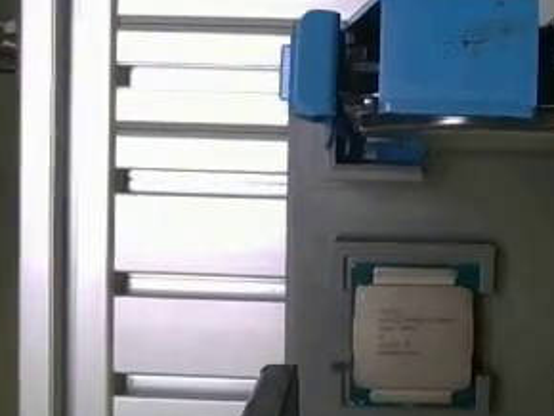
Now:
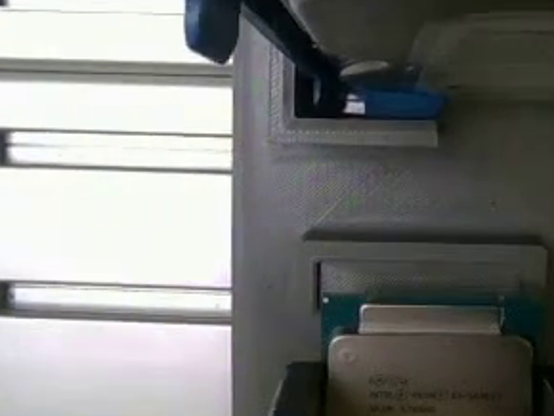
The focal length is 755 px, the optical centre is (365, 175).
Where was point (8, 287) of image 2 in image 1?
[128, 277]
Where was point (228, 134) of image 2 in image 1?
[282, 172]
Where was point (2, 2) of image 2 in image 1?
[128, 84]
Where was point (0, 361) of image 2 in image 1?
[126, 326]
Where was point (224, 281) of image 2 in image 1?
[277, 270]
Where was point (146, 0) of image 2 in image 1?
[226, 82]
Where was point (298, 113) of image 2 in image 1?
[336, 160]
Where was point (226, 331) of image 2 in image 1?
[277, 303]
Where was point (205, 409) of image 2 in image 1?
[265, 359]
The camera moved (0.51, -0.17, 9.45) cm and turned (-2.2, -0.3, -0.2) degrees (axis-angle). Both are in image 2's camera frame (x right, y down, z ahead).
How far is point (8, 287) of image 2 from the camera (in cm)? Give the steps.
In image 1: (128, 277)
Lens distortion: small
Corrected for the turn = (128, 277) rotated by (2.2, 0.3, 0.2) degrees = (133, 247)
Disparity in x = 133 − 8 = 125 px
Pixels from centre = 133 − 365 = -232 px
Depth = (focal length × move right − pixels from centre × move ahead) ÷ disparity = (755 × 0.51 − (-232) × 9.45) ÷ 125 = (385.05 − (-2192.4)) ÷ 125 = 2577.45 ÷ 125 = 20.6 cm
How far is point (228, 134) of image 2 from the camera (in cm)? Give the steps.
In image 1: (282, 172)
Lens distortion: small
Corrected for the turn = (282, 172) rotated by (2.2, 0.3, 0.2) degrees = (286, 143)
Disparity in x = 286 − 228 = 58 px
Pixels from centre = 286 − 365 = -79 px
Depth = (focal length × move right − pixels from centre × move ahead) ÷ disparity = (755 × 0.51 − (-79) × 9.45) ÷ 58 = (385.05 − (-746.55)) ÷ 58 = 1131.6 ÷ 58 = 19.5 cm
